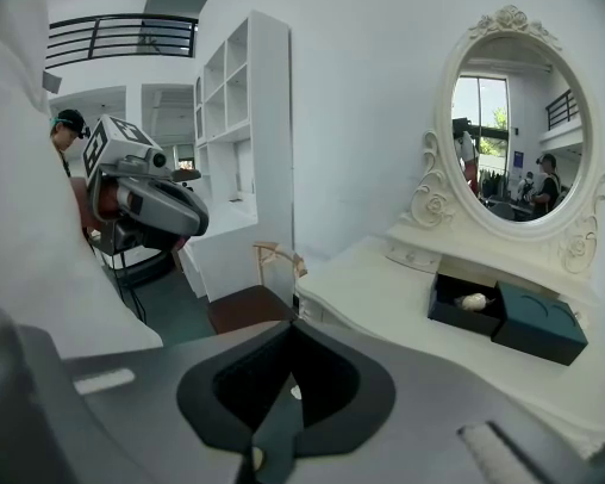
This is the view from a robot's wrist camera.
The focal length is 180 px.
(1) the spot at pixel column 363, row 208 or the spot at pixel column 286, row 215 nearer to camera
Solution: The spot at pixel column 363, row 208
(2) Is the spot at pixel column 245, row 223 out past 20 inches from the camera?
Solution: Yes
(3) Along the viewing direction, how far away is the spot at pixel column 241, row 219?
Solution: Roughly 39.6 inches
